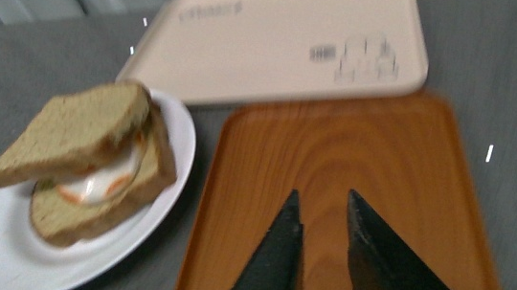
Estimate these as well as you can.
Question: The plate at [21, 268], left of the hand or right of it?
Answer: left

Question: How far do the arm's fingertips sit from the orange wooden tray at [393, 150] in cm?
Answer: 24.6

Question: After going 20 centimeters forward, am I still short of the plate at [21, 268]?
Answer: Nope.

